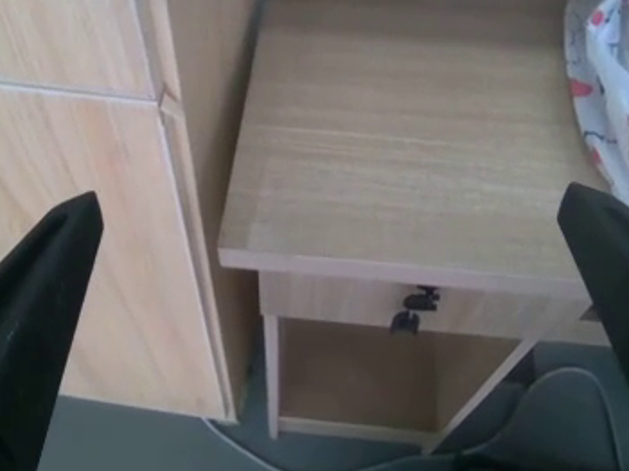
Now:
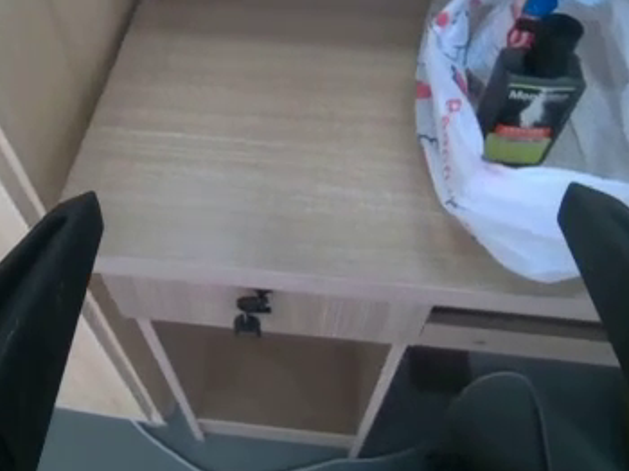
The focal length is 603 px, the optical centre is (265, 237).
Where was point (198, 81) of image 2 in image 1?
[343, 79]
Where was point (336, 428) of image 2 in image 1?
[416, 425]
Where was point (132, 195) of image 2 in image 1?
[300, 193]
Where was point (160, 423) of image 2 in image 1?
[233, 421]
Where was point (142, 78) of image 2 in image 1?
[286, 75]
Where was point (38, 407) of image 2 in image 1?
on the gripper
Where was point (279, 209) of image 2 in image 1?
[450, 208]
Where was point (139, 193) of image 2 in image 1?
[307, 191]
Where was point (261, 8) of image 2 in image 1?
[390, 5]
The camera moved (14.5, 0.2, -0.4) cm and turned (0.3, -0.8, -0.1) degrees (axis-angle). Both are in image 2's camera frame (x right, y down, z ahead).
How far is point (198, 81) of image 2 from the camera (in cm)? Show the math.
Match in image 1: (343, 79)
Lens distortion: small
Without the rotation = (343, 79) rotated by (-0.3, 0.8, 0.1) degrees = (352, 82)
Disparity in x = 352 − 198 = 154 px
Pixels from centre = 352 − 265 = 87 px
Depth = (focal length × move right − pixels from centre × move ahead) / disparity = (603 × 14.5 − 87 × (-0.4)) / 154 = (8743.5 − (-34.8)) / 154 = 8778.3 / 154 = 57.0 cm
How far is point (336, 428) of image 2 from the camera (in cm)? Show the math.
Match in image 1: (416, 425)
Lens distortion: small
Without the rotation = (416, 425) rotated by (-0.3, 0.8, 0.1) degrees = (425, 429)
Disparity in x = 425 − 336 = 89 px
Pixels from centre = 425 − 265 = 160 px
Depth = (focal length × move right − pixels from centre × move ahead) / disparity = (603 × 14.5 − 160 × (-0.4)) / 89 = (8743.5 − (-64)) / 89 = 8807.5 / 89 = 99.0 cm
